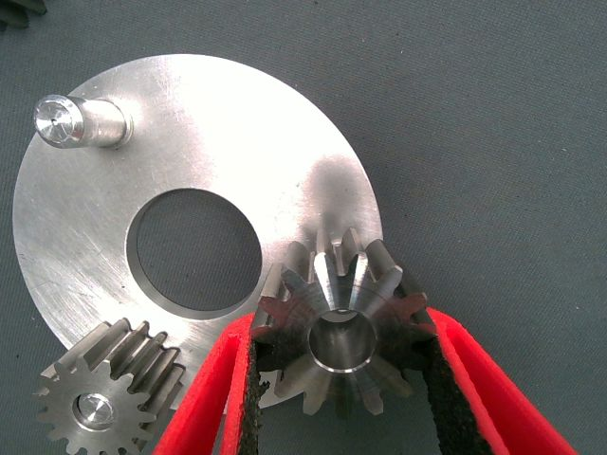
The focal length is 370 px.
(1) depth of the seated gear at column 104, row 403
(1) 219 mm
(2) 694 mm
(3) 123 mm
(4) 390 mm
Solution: (3) 123 mm
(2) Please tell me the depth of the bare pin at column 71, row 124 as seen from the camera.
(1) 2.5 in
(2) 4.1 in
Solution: (2) 4.1 in
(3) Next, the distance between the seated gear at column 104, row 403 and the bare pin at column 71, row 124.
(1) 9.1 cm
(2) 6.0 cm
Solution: (1) 9.1 cm
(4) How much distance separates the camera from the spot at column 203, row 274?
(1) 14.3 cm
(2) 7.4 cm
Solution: (1) 14.3 cm
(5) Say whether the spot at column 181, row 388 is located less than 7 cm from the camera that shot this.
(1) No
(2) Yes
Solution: (1) No
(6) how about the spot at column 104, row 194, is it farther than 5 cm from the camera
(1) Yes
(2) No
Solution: (1) Yes
